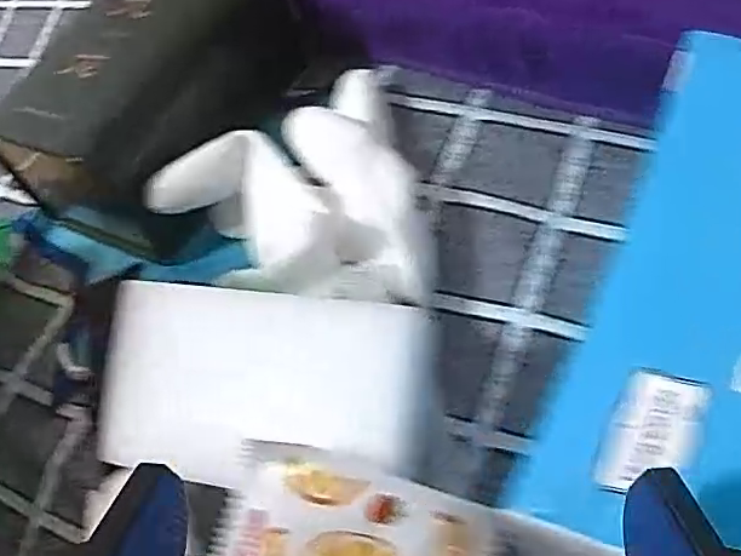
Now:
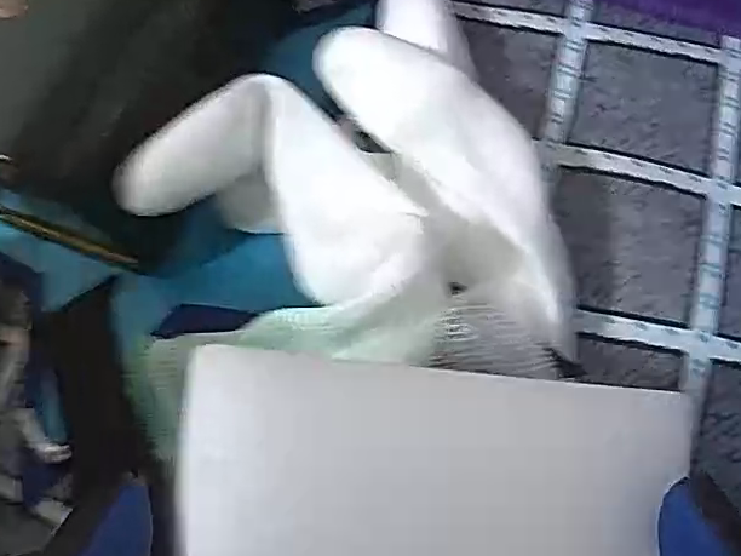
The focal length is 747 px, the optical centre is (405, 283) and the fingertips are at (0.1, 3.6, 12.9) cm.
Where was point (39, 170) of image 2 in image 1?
[100, 173]
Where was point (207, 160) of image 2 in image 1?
[206, 182]
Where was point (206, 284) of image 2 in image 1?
[197, 269]
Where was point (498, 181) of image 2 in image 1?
[383, 199]
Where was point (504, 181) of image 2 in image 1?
[387, 199]
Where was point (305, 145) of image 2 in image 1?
[268, 177]
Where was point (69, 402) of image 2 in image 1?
[94, 341]
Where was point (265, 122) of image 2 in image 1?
[245, 161]
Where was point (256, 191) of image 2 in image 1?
[235, 207]
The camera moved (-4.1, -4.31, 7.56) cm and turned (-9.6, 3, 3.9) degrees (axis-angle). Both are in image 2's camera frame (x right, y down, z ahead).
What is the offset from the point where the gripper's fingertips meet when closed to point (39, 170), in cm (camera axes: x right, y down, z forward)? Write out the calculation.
Same point in image 1: (100, 173)
Lens distortion: large, but it has little effect on this depth
Corrected for the turn = (100, 173) rotated by (9.6, -3, -3.9) degrees = (29, 61)
Disparity in y = 61 - 170 = -109 px
Pixels from centre = 61 - 283 = -222 px
Depth = (focal length × move down - pixels from centre × move ahead) / disparity = (747 × (-4.31) - (-222) × 7.56) / (-109) = (-3219.57 - (-1678.32)) / (-109) = -1541.25 / (-109) = 14.1 cm
Right of the camera ≈ -7.6 cm
Down from the camera ≈ -2.4 cm
From the fingertips = (right, down, depth) - fingertips = (-7.6, -2.4, 14.1) - (0.1, 3.6, 12.9) = (-7.7, -6.0, 1.2) cm
Would the fingertips close on that exact spot? no
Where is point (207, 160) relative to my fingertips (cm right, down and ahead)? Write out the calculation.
Same point in image 1: (206, 182)
Lens distortion: small
Corrected for the turn = (206, 182) rotated by (9.6, -3, -3.9) degrees = (144, 64)
Disparity in y = 64 - 160 = -96 px
Pixels from centre = 64 - 283 = -219 px
Depth = (focal length × move down - pixels from centre × move ahead) / disparity = (747 × (-4.31) - (-219) × 7.56) / (-96) = (-3219.57 - (-1655.64)) / (-96) = -1563.93 / (-96) = 16.3 cm
Right of the camera ≈ -4.4 cm
Down from the camera ≈ -2.8 cm
From the fingertips = (right, down, depth) - fingertips = (-4.4, -2.8, 16.3) - (0.1, 3.6, 12.9) = (-4.5, -6.4, 3.4) cm
Would the fingertips close on that exact spot? no
